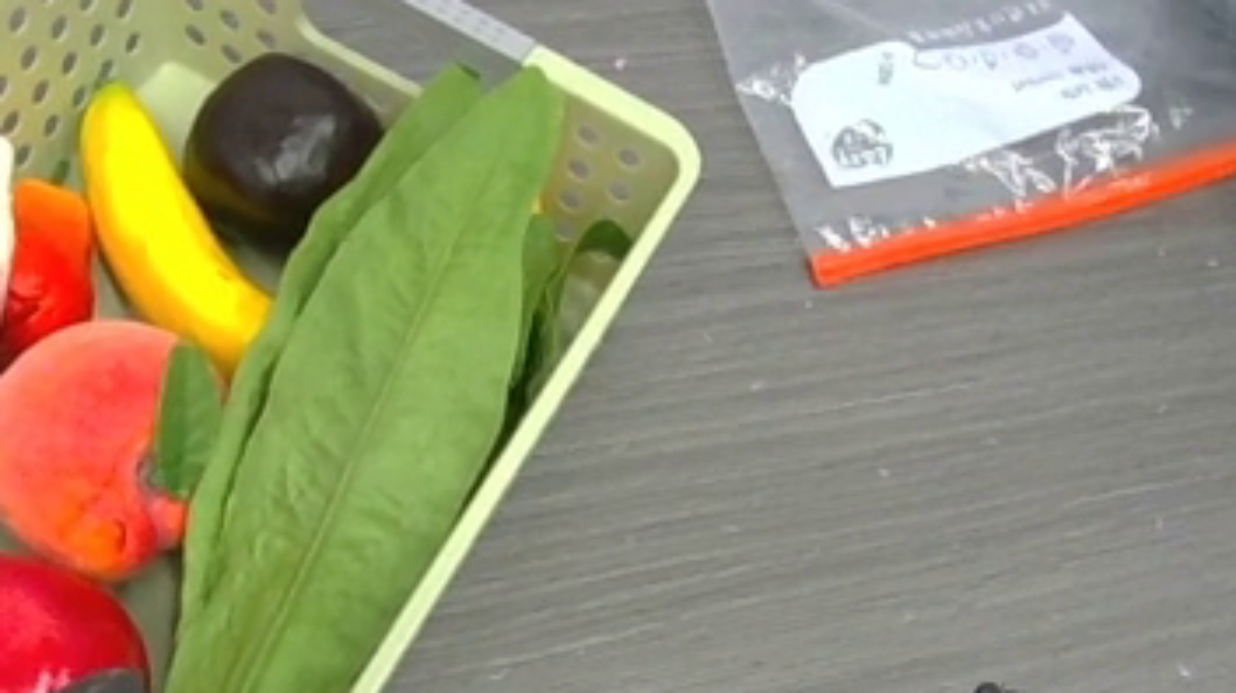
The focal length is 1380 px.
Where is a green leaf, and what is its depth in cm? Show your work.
Location: (390, 376)
Endpoints: (233, 476), (440, 551)
Apparent size = sqrt((440 - 233)^2 + (551 - 476)^2) = 220 px
Real size ≈ 6.2 cm
Distance = focal length * real size / apparent size = 1380 * 6.2 / 220 = 38.9 cm
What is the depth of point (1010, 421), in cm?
49.5
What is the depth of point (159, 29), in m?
0.47
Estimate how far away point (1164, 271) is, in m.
0.53
